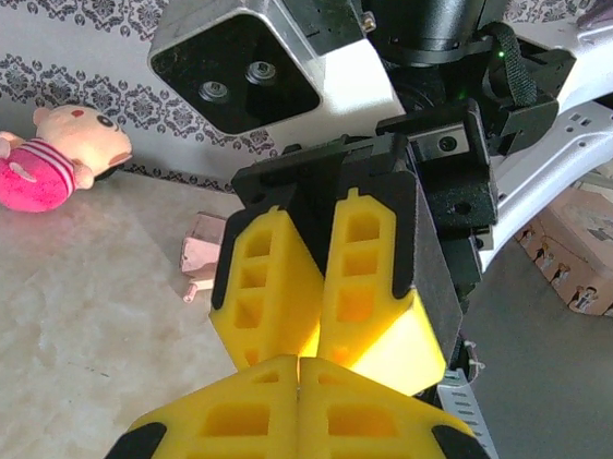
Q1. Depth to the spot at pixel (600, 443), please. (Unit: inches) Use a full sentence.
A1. The camera sees the spot at pixel (600, 443) at a depth of 18.2 inches.

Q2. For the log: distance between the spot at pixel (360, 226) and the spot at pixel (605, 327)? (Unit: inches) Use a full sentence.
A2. A string stretched from the spot at pixel (360, 226) to the spot at pixel (605, 327) would measure 26.5 inches.

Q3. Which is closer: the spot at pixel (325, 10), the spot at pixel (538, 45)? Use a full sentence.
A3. Depth-wise, of the spot at pixel (325, 10) and the spot at pixel (538, 45), the nearer is the spot at pixel (325, 10).

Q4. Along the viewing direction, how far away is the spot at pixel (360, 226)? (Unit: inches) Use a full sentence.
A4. The estimated depth of the spot at pixel (360, 226) from the camera is 5.0 inches.

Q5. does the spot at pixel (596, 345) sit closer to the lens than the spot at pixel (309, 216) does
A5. Nope.

